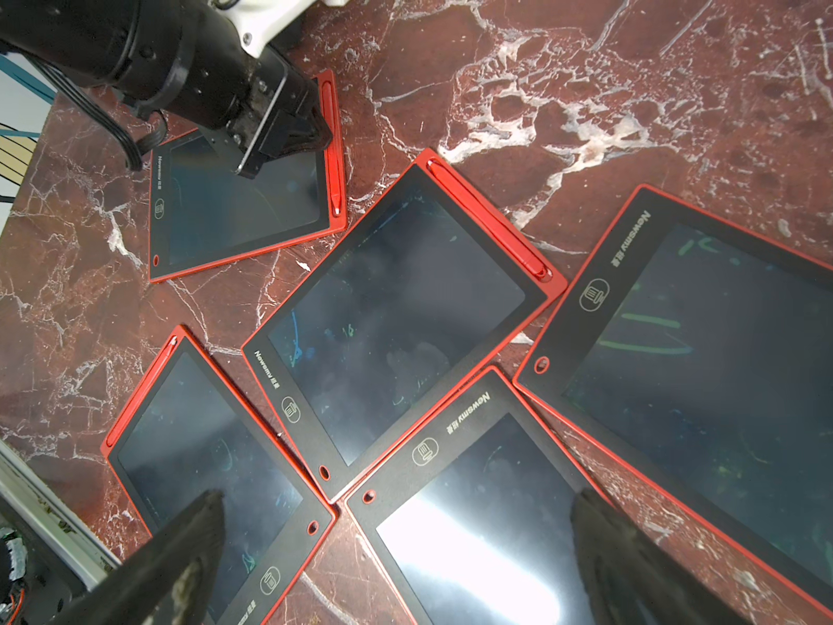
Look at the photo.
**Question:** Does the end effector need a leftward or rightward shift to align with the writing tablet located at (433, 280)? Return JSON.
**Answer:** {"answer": "right"}

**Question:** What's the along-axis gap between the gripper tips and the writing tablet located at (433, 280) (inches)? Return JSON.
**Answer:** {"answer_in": 6.9}

